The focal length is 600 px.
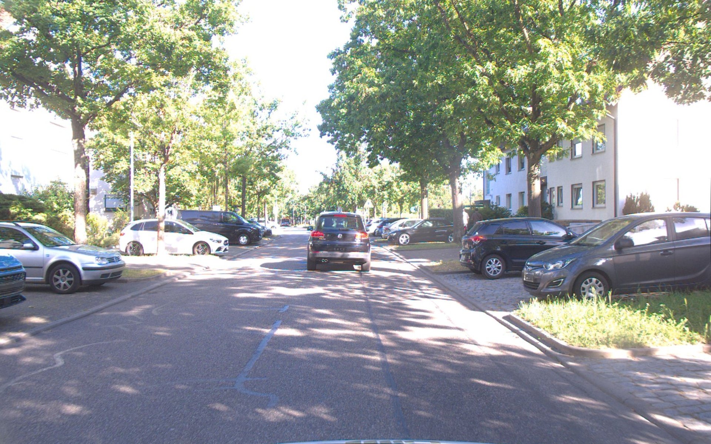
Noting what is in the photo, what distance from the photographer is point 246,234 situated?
35012 millimetres

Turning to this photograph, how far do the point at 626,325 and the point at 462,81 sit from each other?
1380 centimetres

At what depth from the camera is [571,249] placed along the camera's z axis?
10.3 meters

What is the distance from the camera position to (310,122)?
4710 centimetres

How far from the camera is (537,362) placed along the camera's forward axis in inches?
256

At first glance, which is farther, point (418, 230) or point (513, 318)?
point (418, 230)

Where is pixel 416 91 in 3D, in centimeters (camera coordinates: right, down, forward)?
(172, -379, 1875)

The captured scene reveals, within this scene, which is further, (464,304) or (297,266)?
(297,266)

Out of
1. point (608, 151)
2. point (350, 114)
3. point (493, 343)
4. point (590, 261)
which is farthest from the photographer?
point (608, 151)

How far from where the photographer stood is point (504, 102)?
18974 mm

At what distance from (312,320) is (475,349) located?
2691 mm

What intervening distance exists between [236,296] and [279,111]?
38.2 meters

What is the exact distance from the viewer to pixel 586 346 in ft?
22.8

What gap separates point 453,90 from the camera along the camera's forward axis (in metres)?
21.0

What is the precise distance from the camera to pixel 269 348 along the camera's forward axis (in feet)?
22.7

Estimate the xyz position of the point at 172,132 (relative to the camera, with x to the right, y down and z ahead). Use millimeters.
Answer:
(-6975, -3035, 22047)

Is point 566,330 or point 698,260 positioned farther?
point 698,260

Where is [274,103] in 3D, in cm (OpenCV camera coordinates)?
(-639, -814, 4423)

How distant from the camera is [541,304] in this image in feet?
30.7

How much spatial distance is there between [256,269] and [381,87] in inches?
332

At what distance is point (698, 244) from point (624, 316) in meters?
3.21

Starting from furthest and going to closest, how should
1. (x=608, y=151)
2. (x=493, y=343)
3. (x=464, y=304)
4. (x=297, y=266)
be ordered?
(x=608, y=151), (x=297, y=266), (x=464, y=304), (x=493, y=343)

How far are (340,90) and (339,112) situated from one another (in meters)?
1.21
